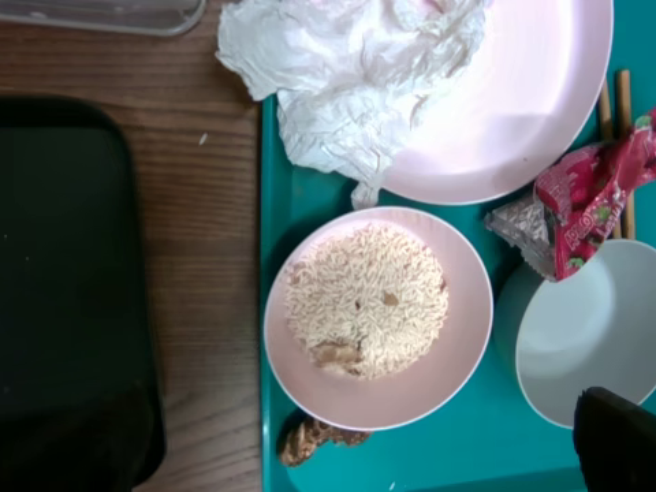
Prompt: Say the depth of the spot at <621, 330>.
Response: 28.9 centimetres, roughly.

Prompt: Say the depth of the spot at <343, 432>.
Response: 25.0 centimetres, roughly.

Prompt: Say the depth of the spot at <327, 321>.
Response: 25.2 centimetres, roughly.

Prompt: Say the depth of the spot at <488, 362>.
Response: 29.4 centimetres, roughly.

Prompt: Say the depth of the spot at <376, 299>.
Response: 25.1 centimetres, roughly.

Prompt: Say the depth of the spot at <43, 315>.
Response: 24.1 centimetres, roughly.

